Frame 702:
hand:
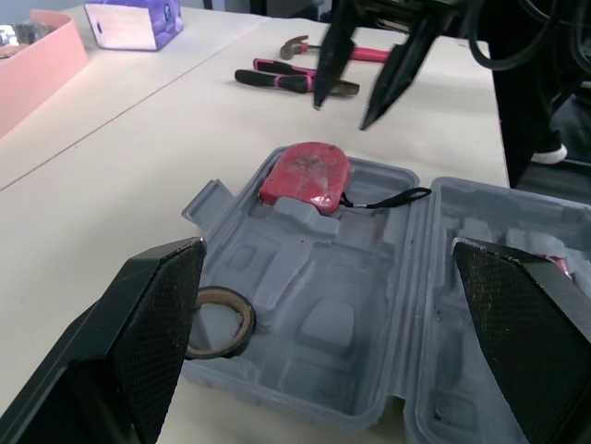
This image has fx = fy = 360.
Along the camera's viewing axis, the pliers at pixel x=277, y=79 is 45 cm out.
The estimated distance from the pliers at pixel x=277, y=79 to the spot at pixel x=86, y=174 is 25 cm.
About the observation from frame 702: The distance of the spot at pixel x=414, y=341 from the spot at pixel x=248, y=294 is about 9 cm.
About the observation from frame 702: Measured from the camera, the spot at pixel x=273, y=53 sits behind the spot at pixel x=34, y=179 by 25 cm.
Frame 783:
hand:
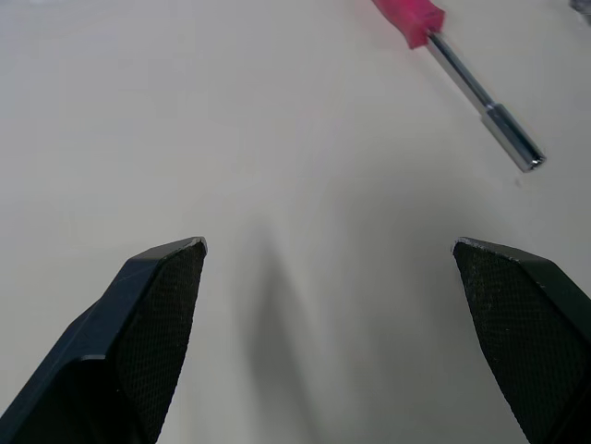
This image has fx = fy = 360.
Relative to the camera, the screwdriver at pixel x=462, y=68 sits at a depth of 17 cm.
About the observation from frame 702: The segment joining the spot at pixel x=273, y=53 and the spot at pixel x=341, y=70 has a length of 35 cm.
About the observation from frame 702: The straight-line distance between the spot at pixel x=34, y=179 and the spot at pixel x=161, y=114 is 15 cm.
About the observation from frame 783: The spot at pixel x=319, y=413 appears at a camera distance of 12 cm.
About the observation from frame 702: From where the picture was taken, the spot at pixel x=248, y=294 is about 21 cm away.
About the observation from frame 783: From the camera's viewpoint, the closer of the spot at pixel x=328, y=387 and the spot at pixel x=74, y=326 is the spot at pixel x=74, y=326.
